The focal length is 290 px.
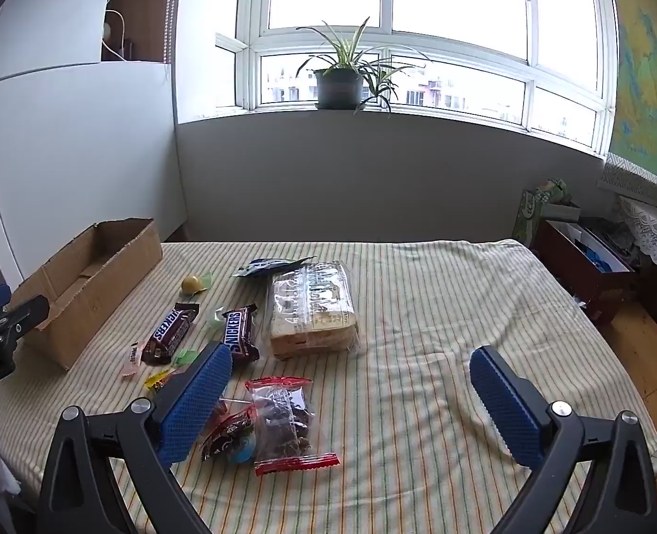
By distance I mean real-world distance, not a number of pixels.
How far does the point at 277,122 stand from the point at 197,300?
588mm

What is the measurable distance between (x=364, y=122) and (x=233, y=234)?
52.9 cm

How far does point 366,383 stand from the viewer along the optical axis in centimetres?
22.5

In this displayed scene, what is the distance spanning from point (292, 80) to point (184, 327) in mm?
1469

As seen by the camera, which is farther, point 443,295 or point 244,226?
point 244,226

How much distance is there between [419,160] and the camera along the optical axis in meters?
0.75

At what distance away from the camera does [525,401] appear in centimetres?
6.2

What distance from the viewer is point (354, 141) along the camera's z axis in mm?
735

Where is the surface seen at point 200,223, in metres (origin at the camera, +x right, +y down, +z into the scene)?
(-0.425, -0.143, 0.884)

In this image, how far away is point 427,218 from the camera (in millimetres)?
840

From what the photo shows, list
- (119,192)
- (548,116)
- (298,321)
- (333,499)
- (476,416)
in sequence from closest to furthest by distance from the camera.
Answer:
(333,499) < (476,416) < (298,321) < (119,192) < (548,116)

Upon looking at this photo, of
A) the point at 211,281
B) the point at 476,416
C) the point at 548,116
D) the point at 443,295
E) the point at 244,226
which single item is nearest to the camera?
the point at 476,416

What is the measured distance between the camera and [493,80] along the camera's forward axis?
117.3 cm

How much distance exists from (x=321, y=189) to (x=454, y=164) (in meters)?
0.40

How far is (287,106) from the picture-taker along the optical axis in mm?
1295

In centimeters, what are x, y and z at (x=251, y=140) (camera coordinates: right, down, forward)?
(-22.3, -35.5, 74.3)

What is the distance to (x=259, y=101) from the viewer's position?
1.34m

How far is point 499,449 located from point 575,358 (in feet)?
0.48

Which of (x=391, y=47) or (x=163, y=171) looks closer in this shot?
(x=163, y=171)

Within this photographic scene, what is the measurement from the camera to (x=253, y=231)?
0.89 metres

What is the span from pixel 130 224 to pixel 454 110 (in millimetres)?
1585

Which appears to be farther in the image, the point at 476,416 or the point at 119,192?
the point at 119,192

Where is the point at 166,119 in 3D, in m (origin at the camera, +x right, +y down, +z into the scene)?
(-0.481, -0.426, 0.667)
